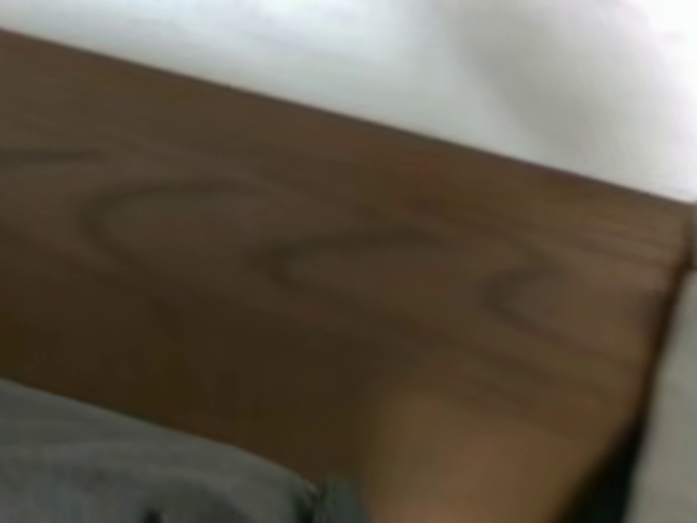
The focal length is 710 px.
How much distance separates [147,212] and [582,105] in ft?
0.821

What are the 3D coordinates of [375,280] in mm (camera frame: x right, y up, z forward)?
(15, -11, 415)

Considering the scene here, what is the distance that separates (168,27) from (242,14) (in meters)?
0.051

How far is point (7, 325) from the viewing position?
0.372 m

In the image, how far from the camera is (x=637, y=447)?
0.390 m

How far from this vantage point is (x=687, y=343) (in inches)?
15.78

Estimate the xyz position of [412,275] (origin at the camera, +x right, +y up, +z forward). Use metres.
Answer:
(0.037, -0.008, 0.420)

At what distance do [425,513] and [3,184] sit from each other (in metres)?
0.302

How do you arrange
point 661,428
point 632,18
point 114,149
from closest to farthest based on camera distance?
point 632,18, point 661,428, point 114,149

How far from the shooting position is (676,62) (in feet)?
1.145

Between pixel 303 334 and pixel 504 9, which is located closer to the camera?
pixel 504 9

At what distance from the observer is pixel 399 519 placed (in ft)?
1.215

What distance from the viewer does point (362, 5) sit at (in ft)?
1.162

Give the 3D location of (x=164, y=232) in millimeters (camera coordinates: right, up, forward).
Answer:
(-107, 17, 405)

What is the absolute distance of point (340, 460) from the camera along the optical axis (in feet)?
1.233

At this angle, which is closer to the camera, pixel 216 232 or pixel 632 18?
pixel 632 18

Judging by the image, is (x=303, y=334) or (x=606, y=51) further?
(x=303, y=334)

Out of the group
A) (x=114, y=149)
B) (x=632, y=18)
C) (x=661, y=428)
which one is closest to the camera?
(x=632, y=18)

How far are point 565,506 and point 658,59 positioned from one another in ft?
0.758

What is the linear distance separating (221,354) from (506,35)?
221mm

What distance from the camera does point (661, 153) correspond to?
418mm

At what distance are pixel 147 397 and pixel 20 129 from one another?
7.15 inches

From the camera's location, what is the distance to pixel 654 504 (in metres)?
0.364
